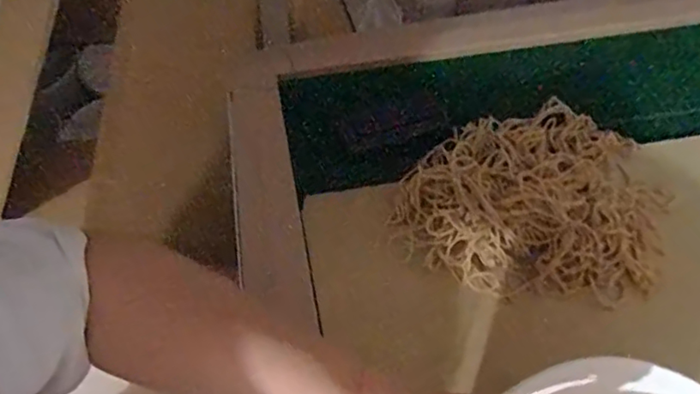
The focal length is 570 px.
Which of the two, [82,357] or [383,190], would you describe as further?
[383,190]

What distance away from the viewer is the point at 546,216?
440mm

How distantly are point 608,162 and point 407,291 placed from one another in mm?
212

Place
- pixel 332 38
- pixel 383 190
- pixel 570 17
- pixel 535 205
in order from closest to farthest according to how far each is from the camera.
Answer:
1. pixel 535 205
2. pixel 383 190
3. pixel 332 38
4. pixel 570 17

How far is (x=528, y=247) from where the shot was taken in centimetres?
45.3

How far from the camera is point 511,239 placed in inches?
17.73

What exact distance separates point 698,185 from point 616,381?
26.1 centimetres

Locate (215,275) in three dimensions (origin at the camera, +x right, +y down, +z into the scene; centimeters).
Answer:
(-9.2, 5.3, 38.3)

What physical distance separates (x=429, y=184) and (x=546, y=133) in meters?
0.121

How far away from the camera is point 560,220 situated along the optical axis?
440 mm

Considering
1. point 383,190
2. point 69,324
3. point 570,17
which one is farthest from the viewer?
point 570,17

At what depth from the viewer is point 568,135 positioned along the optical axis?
513 millimetres

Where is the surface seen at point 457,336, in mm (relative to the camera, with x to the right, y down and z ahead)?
(84, 109, 454)

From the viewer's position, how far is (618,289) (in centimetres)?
45.7

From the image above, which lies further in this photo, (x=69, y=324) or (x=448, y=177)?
(x=448, y=177)

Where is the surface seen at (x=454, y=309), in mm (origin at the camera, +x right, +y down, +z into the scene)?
(81, 88, 454)

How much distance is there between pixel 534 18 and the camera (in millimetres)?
603

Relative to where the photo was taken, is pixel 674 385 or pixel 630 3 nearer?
pixel 674 385

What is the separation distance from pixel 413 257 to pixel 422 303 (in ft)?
0.122

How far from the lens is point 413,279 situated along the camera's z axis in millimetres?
459

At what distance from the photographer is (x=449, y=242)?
450mm

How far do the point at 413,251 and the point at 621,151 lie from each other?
21.3cm

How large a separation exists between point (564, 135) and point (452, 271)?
16.8cm
